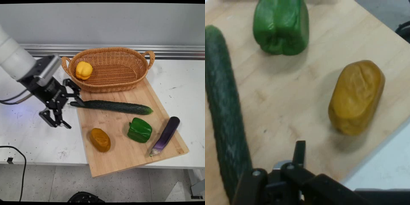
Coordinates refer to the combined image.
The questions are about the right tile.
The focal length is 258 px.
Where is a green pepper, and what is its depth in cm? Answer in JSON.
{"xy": [281, 27], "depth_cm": 31.7}
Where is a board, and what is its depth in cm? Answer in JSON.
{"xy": [289, 98], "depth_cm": 34.3}
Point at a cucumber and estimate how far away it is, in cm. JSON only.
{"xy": [222, 115], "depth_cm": 30.4}
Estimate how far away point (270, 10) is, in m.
0.325
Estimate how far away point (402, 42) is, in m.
0.352
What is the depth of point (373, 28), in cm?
36.6
